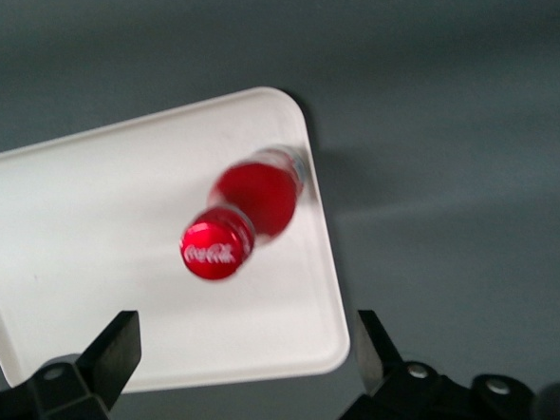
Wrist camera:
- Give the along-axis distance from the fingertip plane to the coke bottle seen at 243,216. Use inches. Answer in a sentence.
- Projected onto the approach axis, the distance from the fingertips to the coke bottle seen at 243,216 comes to 0.2 in.
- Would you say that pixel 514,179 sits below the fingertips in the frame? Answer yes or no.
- No.
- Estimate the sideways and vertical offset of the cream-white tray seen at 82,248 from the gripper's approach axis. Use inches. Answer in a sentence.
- To center the cream-white tray seen at 82,248 on the tool axis, the gripper moves 6.8 in to the left and 1.1 in down.
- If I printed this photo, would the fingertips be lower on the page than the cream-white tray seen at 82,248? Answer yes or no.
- Yes.
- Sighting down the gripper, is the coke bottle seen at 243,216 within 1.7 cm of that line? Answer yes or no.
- no
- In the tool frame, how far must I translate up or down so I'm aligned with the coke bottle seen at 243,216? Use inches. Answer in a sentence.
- The gripper's vertical error to the coke bottle seen at 243,216, expressed in its own frame, is 1.7 in up.
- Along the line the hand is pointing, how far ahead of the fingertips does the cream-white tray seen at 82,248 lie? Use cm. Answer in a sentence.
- Counting only the direction the gripper points, the cream-white tray seen at 82,248 is ahead of the jaw tips by 19.9 cm.
